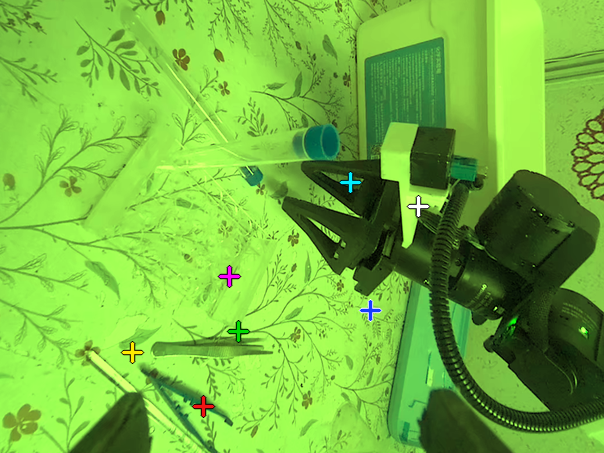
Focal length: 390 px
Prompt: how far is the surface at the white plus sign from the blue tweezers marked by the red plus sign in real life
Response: 22.9 centimetres.

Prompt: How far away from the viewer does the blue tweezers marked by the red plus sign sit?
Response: 33.2 centimetres.

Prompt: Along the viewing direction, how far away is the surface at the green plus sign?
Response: 36.4 centimetres.

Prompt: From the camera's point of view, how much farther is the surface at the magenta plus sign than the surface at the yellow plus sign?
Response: 5.9 centimetres.

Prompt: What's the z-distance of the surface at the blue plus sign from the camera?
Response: 54.1 centimetres.

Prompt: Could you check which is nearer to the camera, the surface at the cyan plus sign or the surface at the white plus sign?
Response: The surface at the white plus sign.

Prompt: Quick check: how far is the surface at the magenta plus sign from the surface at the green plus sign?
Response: 5.1 centimetres.

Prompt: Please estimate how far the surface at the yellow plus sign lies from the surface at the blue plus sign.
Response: 33.1 centimetres.

